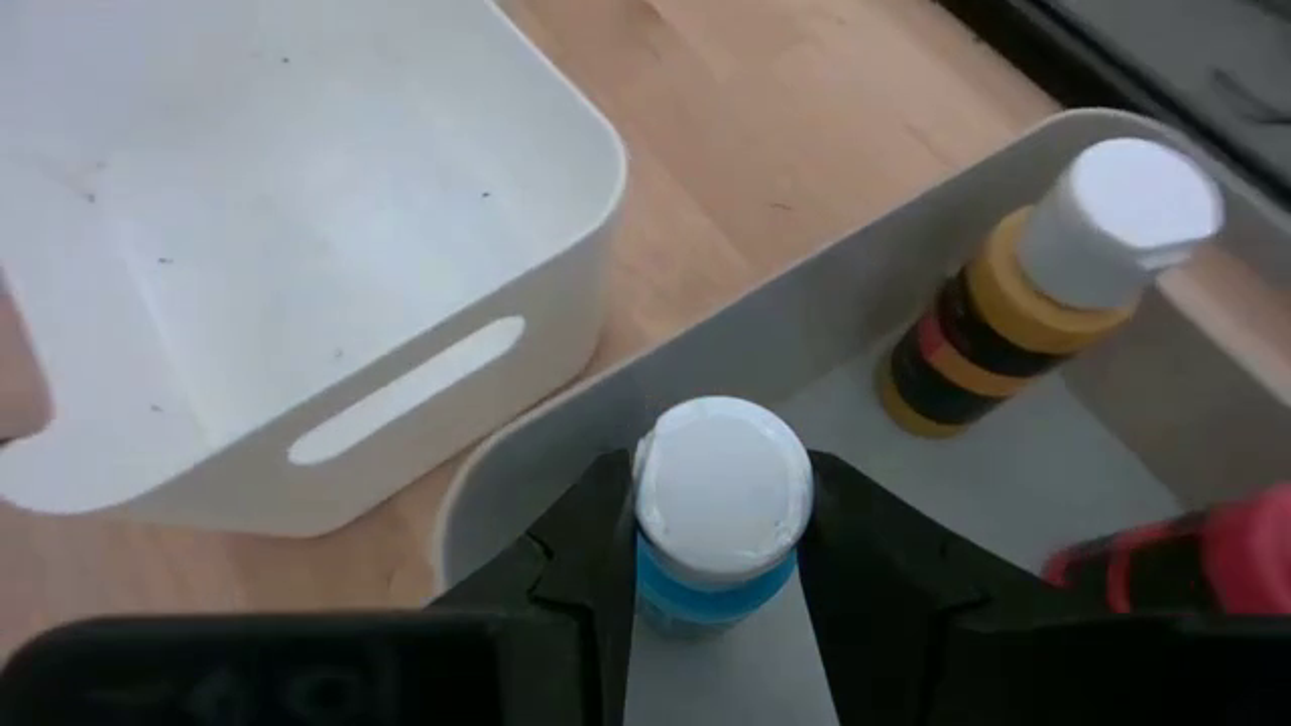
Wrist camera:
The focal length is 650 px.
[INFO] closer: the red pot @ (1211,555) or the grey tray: The red pot.
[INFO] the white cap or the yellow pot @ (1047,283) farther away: The yellow pot.
